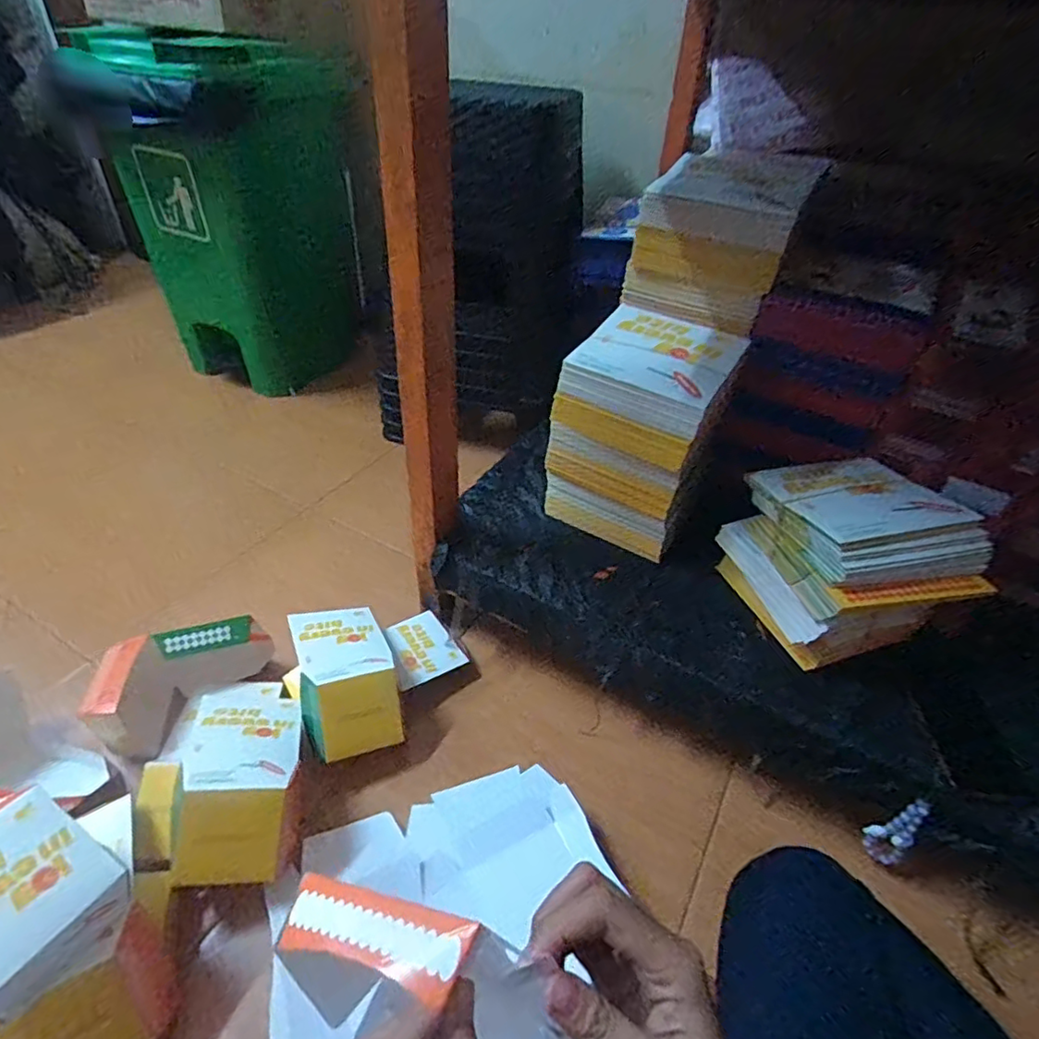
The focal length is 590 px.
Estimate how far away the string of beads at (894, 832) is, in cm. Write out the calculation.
Opposite edges: (862, 844), (931, 808)
True span ≈ 8.0 cm
Apparent span = √((931 − 862)² + (844 − 808)²) = 78 px
Depth = focal length × true span / apparent span = 590 × 8.0 / 78 = 60.5 cm
